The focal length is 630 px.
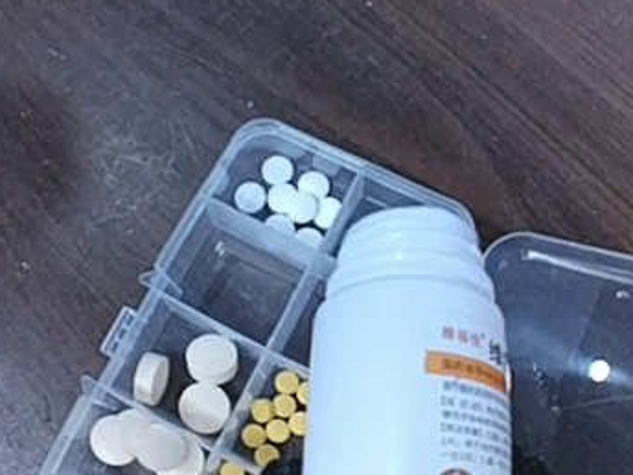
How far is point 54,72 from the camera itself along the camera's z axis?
0.180 meters

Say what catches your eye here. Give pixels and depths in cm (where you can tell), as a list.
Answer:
- uncapped white bottle (409,396): 8.3 cm
- clear organizer box (177,286)

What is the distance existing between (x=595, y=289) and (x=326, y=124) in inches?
3.44

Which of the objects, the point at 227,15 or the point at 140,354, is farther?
the point at 227,15

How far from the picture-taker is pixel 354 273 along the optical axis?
0.101 metres

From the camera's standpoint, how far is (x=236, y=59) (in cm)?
18.1

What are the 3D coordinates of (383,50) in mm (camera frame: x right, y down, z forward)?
(20, -56, 182)

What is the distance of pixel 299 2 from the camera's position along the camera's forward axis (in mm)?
188

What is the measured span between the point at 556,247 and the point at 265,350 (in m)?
0.072

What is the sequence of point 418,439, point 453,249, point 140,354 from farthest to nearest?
point 140,354, point 453,249, point 418,439

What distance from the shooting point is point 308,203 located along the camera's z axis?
0.160m

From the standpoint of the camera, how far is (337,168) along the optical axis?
6.10 inches

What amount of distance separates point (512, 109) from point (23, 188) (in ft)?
0.476

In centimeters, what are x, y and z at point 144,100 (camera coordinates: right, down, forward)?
(-5.1, -3.9, 17.6)

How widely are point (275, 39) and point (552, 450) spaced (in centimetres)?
14.0

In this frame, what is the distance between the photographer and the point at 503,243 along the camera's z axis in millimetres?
147

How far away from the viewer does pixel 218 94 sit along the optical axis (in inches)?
6.97

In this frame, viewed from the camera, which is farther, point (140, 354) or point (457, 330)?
point (140, 354)
